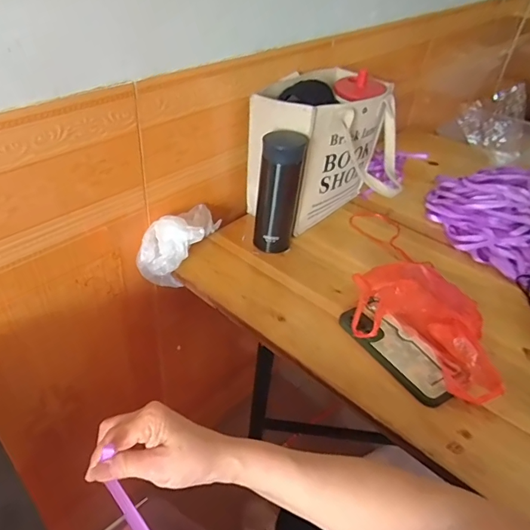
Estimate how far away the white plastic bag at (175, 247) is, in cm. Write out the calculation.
Endpoints: (201, 204), (152, 283)
Real size ~ 15.7 cm
Apparent size = sqrt((201 - 152)**2 + (283 - 204)**2) = 93 px
Focal length ~ 430 px
Distance from the camera = focal length * real size / apparent size = 430 * 15.7 / 93 = 72.6 cm
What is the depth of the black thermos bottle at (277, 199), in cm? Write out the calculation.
Endpoints: (286, 129), (274, 254)
Real size ~ 20.0 cm
Apparent size = sqrt((286 - 274)**2 + (254 - 129)**2) = 126 px
Distance from the camera = focal length * real size / apparent size = 430 * 20.0 / 126 = 68.3 cm
